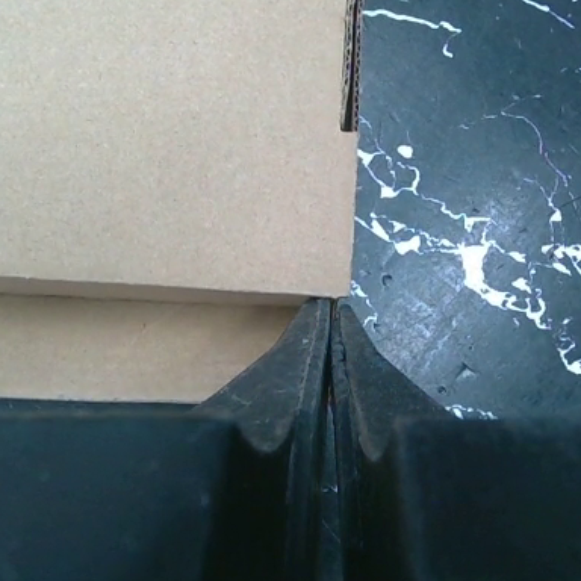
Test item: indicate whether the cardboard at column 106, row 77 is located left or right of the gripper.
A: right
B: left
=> B
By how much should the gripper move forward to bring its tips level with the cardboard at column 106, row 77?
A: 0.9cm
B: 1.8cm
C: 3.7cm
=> C
